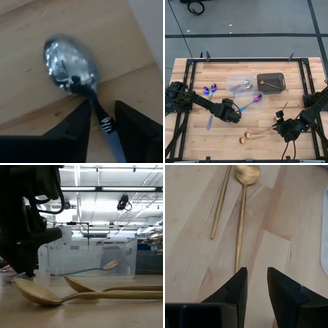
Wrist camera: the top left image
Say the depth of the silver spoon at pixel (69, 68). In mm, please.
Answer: 87 mm
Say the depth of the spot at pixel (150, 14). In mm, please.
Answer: 95 mm
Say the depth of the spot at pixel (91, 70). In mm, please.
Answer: 88 mm
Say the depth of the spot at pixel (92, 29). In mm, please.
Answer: 99 mm
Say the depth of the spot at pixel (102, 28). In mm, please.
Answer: 99 mm
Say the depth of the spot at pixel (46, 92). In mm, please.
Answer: 103 mm
